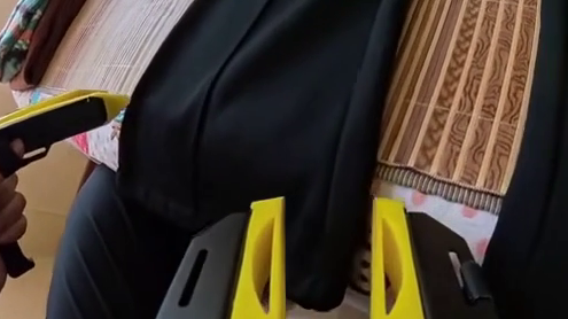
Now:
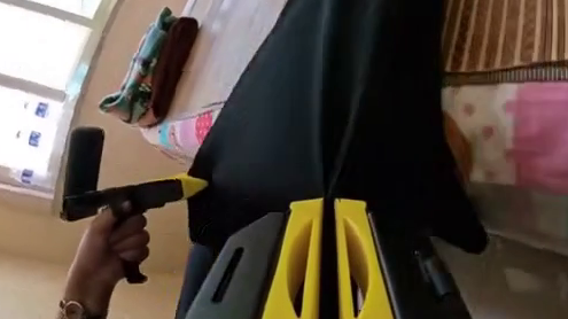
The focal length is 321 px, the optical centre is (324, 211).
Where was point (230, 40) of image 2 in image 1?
[132, 3]
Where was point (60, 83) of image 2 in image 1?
out of view
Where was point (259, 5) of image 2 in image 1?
out of view
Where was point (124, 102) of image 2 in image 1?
out of view
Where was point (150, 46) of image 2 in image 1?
out of view
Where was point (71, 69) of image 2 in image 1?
out of view
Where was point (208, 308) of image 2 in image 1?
on the gripper
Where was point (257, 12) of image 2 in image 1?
out of view
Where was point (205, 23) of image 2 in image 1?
out of view
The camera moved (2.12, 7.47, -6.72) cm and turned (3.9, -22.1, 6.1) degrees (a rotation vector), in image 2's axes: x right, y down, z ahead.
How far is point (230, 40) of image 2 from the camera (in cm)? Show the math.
Match in image 1: (132, 3)
Lens distortion: too large to triangulate
Depth ≈ 55.8 cm
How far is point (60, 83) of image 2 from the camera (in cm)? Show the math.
Match in image 1: out of view, so can't triangulate
Depth ≈ 128.9 cm
